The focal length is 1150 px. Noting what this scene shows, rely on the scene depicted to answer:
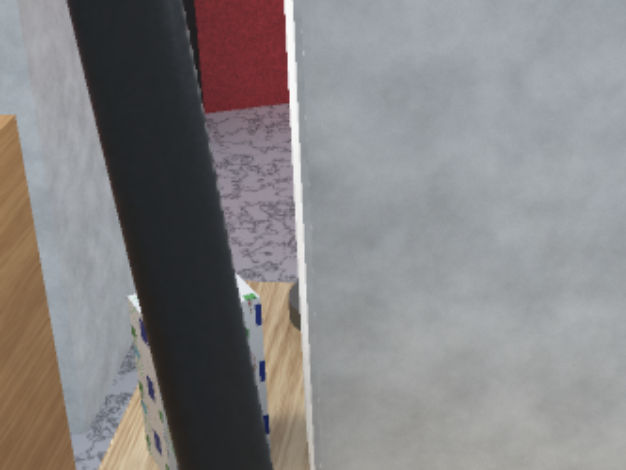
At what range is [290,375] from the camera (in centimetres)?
112.2

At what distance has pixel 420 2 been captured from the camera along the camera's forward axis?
0.669 m

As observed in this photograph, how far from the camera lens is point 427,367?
2.566ft

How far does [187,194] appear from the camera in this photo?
0.584 metres

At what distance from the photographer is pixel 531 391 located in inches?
31.33
